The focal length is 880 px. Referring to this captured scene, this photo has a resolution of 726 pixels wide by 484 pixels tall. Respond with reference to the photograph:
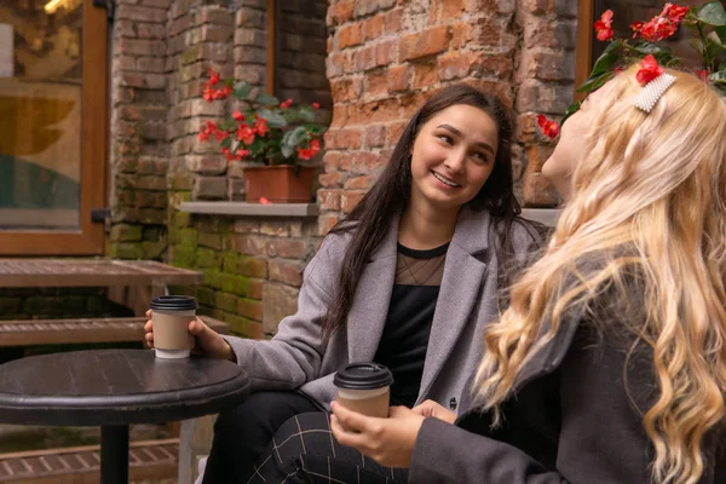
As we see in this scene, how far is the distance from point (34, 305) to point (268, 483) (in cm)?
343

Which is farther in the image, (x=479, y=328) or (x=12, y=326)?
(x=12, y=326)

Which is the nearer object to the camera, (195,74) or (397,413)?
(397,413)

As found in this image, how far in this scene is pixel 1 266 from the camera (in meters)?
3.89

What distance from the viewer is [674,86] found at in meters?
1.19

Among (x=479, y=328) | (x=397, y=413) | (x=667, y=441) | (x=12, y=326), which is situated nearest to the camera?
(x=667, y=441)

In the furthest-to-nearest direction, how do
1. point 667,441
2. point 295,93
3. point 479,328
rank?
point 295,93
point 479,328
point 667,441

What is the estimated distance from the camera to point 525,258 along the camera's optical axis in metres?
1.97

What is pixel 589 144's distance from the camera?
1235mm

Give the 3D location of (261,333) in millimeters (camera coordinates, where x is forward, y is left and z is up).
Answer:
(3824, 439, -397)

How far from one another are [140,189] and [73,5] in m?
1.05

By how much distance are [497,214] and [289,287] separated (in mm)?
1643

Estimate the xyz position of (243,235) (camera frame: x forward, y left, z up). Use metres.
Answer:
(4.02, 0.54, 0.03)

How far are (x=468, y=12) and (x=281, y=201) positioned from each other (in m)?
1.49

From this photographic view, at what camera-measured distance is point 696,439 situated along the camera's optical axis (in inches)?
41.9

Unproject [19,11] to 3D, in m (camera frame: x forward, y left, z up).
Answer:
(4.59, 1.79, 1.20)

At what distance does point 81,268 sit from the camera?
3844 millimetres

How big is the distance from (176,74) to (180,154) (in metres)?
0.46

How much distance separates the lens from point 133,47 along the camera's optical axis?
4781 millimetres

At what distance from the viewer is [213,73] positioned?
4113 mm

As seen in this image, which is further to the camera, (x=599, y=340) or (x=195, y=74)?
(x=195, y=74)

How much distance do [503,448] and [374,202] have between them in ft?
3.35

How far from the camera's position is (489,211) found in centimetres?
210
